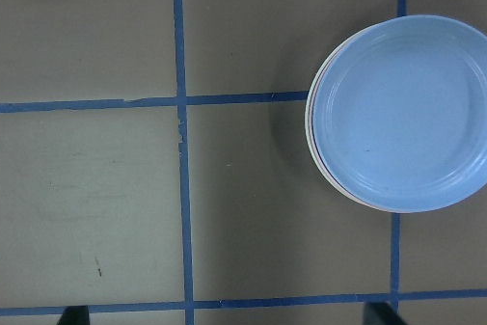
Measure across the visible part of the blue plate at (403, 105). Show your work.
Actual size ≈ 20.3 cm
Edges: (403, 17), (403, 211)
Apparent size = 211 − 17 = 194 px
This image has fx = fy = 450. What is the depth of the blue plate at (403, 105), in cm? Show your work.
Distance = focal length × actual size ÷ apparent size = 450 × 20.3 ÷ 194 = 47.1 cm
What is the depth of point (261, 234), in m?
0.519
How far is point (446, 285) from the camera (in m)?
0.524
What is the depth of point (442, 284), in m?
0.524
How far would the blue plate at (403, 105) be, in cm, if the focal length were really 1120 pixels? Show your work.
Distance = focal length × actual size ÷ apparent size = 1120 × 20.3 ÷ 194 = 117.2 cm
